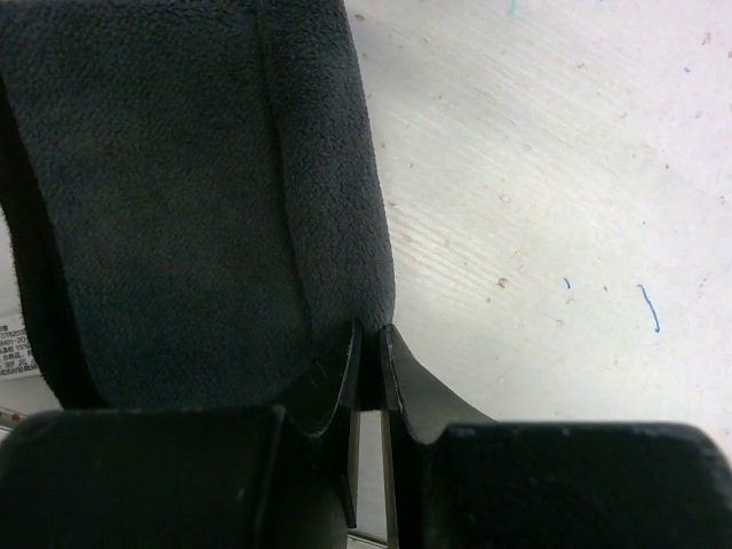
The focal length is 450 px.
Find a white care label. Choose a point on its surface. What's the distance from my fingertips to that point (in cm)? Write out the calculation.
Where the fingertips would meet: pixel (370, 335), depth ≈ 14.9 cm
White care label: pixel (16, 359), depth ≈ 15.4 cm
Forward = object depth - fingertip depth = 15.4 - 14.9 = 0.5 cm
Right of the fingertips ≈ -12.3 cm
Down from the fingertips ≈ 0.9 cm
Total distance = √(forward² + right² + down²) = √(0.5² + (-12.3)² + 0.9²) = 12.3 cm
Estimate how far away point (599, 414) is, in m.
0.199
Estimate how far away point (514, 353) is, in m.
0.191
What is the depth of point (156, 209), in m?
0.159
